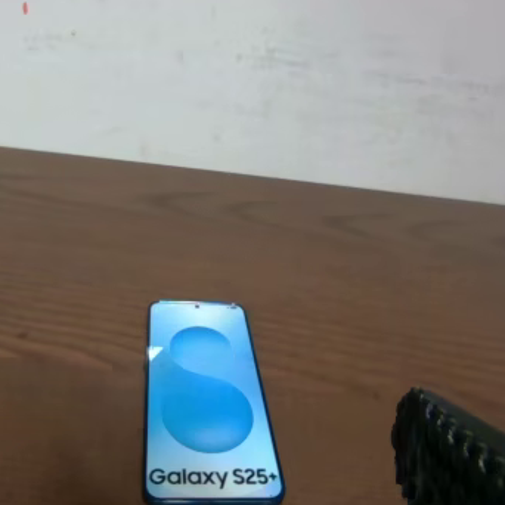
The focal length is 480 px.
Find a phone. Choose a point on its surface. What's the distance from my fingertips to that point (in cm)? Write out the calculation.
Where the fingertips would meet: at (182, 415), depth ≈ 9.5 cm
Phone: at (210, 452), depth ≈ 26.5 cm
Ahead = object depth − fingertip depth = 26.5 − 9.5 = 17.0 cm
Right of the fingertips ≈ 1.4 cm
Down from the fingertips ≈ 8.1 cm
Distance = √(ahead² + right² + down²) = √(17.0² + 1.4² + 8.1²) = 18.9 cm
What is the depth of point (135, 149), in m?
0.606
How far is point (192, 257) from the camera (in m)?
0.443
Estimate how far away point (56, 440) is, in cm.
27.1
